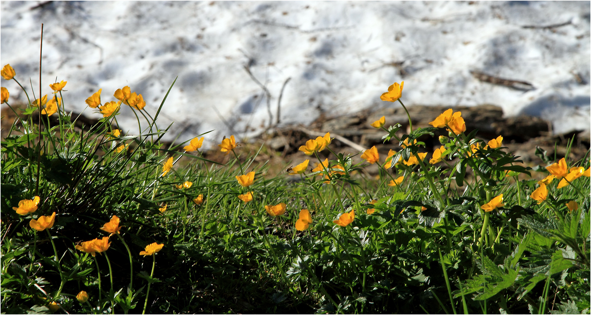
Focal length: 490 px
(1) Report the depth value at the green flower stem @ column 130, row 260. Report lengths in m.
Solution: The depth is 0.509 m.
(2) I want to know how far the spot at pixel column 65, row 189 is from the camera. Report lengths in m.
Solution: It's 0.588 m away.
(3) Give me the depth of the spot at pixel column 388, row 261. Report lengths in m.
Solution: The depth is 0.559 m.
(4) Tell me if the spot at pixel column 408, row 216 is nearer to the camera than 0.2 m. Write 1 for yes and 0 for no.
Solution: 0
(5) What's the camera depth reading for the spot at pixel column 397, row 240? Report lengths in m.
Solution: Around 0.542 m.
